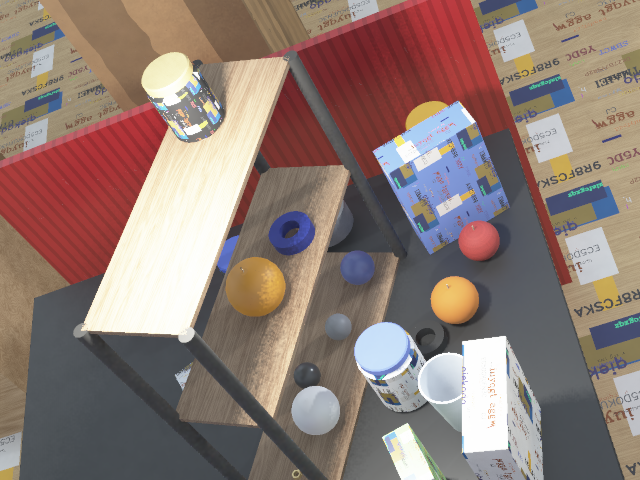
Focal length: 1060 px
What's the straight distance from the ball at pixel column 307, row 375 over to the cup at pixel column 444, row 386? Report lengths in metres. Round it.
0.2m
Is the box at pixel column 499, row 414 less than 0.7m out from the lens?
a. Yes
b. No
b. No
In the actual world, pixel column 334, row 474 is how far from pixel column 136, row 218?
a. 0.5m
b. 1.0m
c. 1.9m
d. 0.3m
a. 0.5m
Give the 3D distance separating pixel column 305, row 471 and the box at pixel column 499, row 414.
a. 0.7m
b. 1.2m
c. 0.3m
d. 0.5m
c. 0.3m
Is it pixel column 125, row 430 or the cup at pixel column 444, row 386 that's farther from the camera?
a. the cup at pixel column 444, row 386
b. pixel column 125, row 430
b. pixel column 125, row 430
